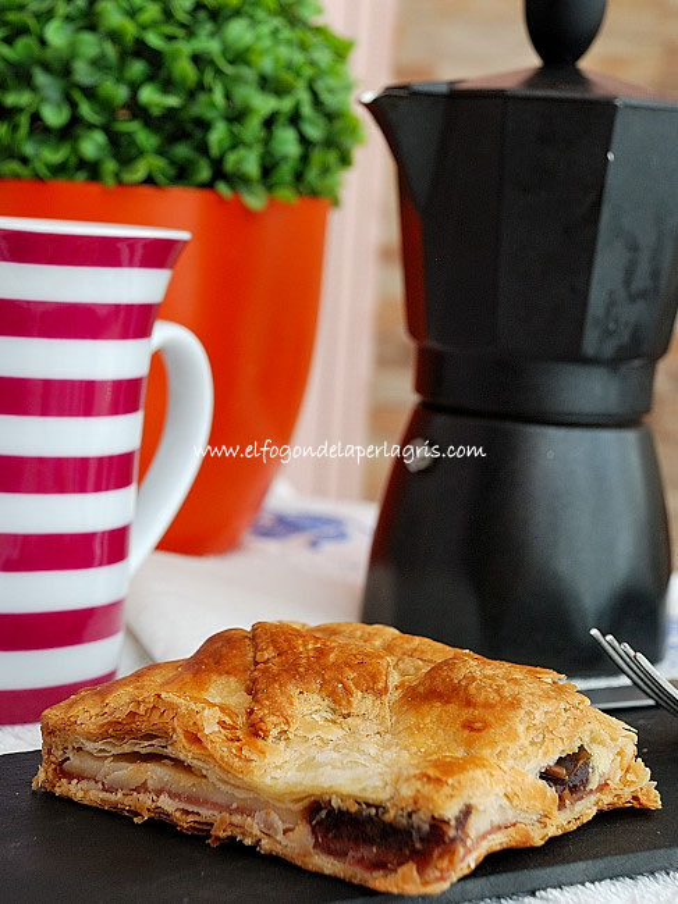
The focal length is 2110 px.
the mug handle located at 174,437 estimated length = 6.0 centimeters
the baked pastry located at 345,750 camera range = 39.6 centimeters
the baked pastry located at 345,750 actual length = 11.5 centimeters
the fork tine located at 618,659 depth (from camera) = 46.5 centimeters
